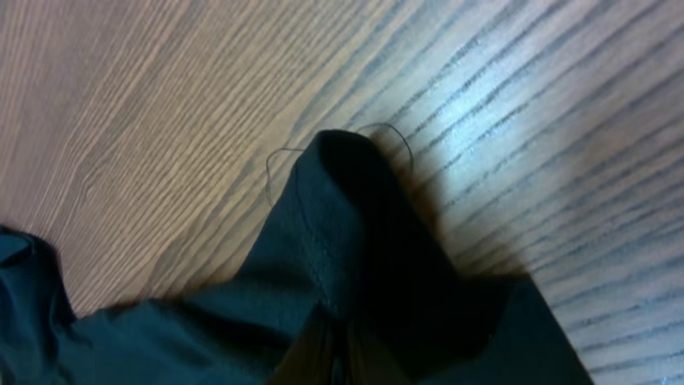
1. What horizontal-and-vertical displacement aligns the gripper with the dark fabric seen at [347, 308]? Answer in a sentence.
The end effector points straight at the dark fabric after shifting 0.2 cm right and 1.0 cm up.
